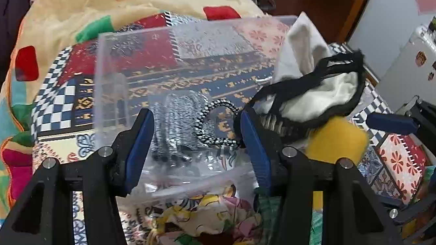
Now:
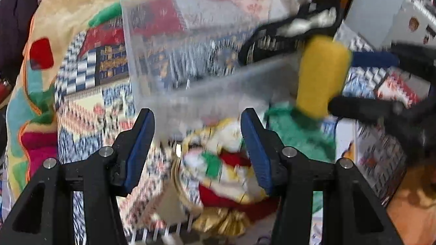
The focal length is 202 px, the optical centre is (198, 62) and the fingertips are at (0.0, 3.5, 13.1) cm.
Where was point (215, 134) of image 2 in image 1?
[195, 216]
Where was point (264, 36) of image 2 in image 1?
[269, 114]
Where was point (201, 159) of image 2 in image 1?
[178, 242]
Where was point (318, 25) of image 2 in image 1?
[336, 103]
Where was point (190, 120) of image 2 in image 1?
[171, 194]
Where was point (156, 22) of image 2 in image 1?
[147, 47]
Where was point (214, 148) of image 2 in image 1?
[193, 232]
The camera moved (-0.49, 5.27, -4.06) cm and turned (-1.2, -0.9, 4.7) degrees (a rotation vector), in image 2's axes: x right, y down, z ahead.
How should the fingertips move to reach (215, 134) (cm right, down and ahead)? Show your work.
Same point in image 1: (195, 216)
Lens distortion: too large to triangulate
Depth by eye ~ 16.5 cm
Right of the camera ~ 1.4 cm
Down from the camera ~ 6.2 cm
Offset = (right, down, depth) - fingertips = (1.4, 6.2, 16.5) - (0.0, 3.5, 13.1) = (1.4, 2.7, 3.4) cm
Would closing now pinch that exact spot? no
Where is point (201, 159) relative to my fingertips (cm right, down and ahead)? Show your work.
Same point in image 1: (178, 242)
Lens distortion: too large to triangulate
Depth by eye ~ 14.5 cm
Right of the camera ~ 0.2 cm
Down from the camera ~ 7.6 cm
Offset = (right, down, depth) - fingertips = (0.2, 7.6, 14.5) - (0.0, 3.5, 13.1) = (0.2, 4.1, 1.4) cm
Would closing now pinch that exact spot? no
